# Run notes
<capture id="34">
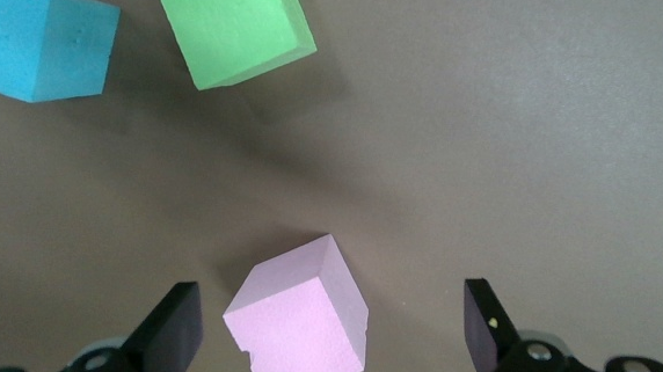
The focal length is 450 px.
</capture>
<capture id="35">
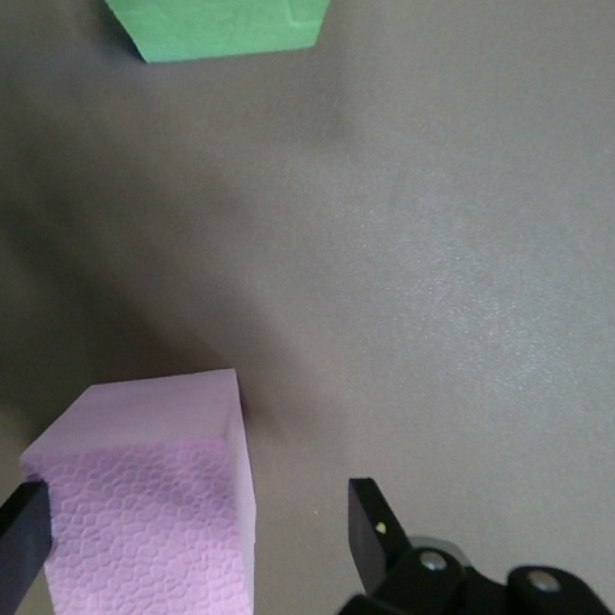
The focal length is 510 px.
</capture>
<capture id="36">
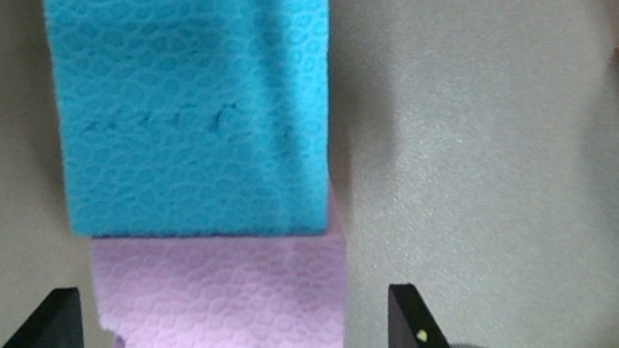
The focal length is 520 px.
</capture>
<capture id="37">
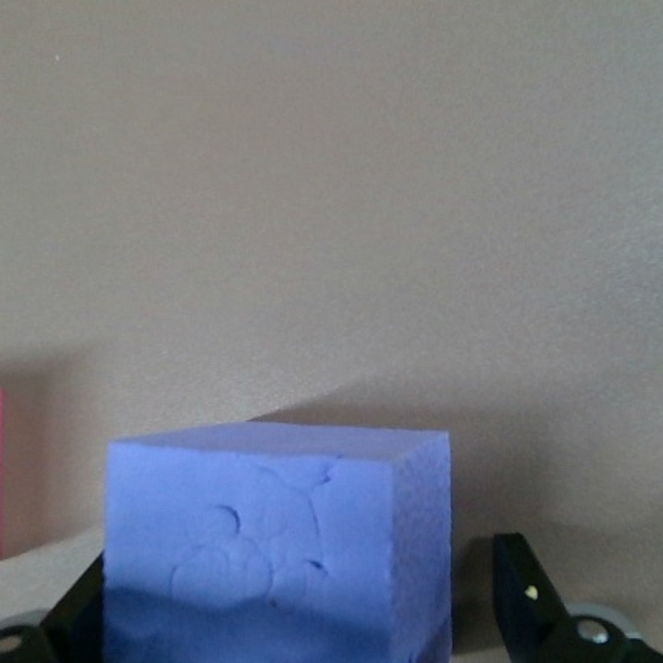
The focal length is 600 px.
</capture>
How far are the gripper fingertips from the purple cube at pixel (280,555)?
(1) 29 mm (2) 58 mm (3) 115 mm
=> (2)
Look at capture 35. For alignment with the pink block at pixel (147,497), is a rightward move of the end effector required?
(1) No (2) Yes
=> (1)
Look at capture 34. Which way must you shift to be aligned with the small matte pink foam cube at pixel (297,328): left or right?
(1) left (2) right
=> (1)
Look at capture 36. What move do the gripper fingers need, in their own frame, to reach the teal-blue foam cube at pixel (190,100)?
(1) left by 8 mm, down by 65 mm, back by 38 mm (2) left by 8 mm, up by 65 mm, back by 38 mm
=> (2)
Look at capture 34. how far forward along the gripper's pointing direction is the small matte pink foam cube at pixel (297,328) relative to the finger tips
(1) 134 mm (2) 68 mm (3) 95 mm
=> (2)
